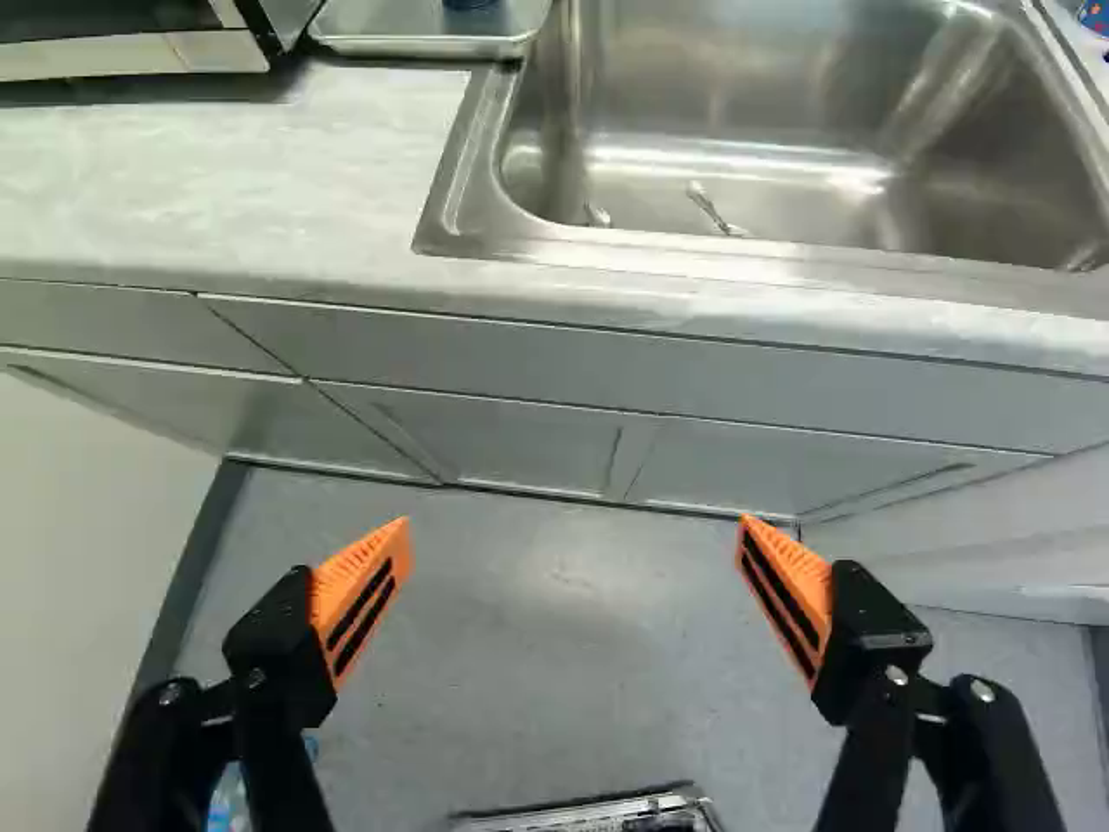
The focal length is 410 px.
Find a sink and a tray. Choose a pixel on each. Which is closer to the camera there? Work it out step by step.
Sink: pixel (745, 85), depth ≈ 53.7 cm
Tray: pixel (413, 45), depth ≈ 39.8 cm
Comparison: 39.8 < 53.7
Closer to the camera: tray
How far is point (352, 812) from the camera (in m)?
0.859
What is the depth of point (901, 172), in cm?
56.5
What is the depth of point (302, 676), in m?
0.111
